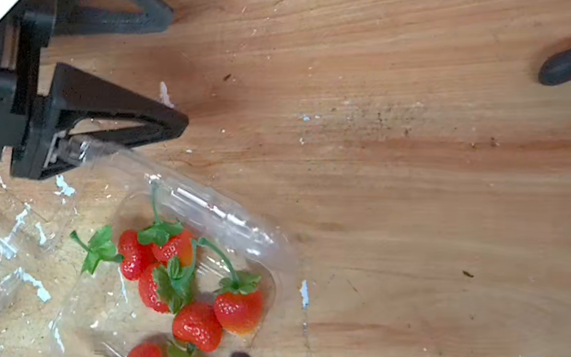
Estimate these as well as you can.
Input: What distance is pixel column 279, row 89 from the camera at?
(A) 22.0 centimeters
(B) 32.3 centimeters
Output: B
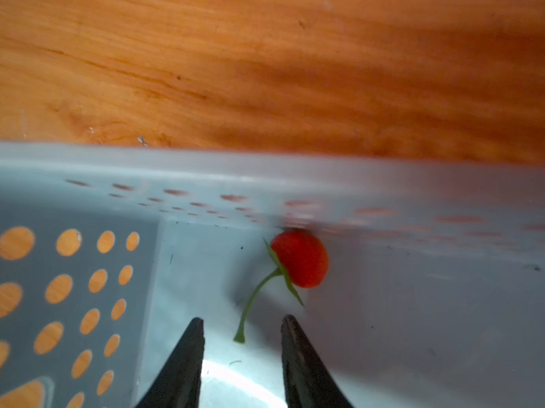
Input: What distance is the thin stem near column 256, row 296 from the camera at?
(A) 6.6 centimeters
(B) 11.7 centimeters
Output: B
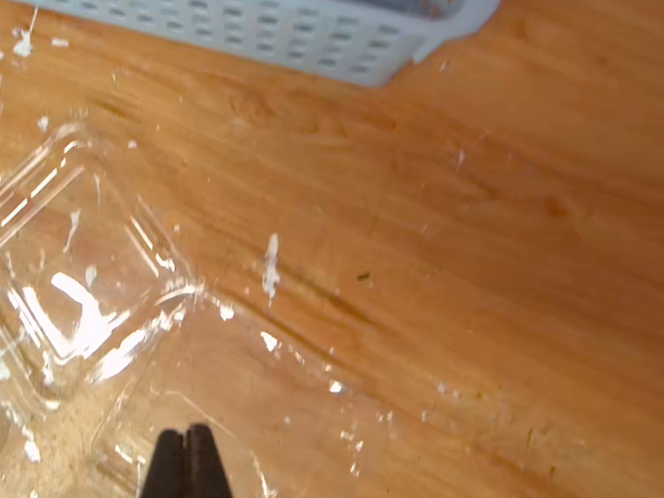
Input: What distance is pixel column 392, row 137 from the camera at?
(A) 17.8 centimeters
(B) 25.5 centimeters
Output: B
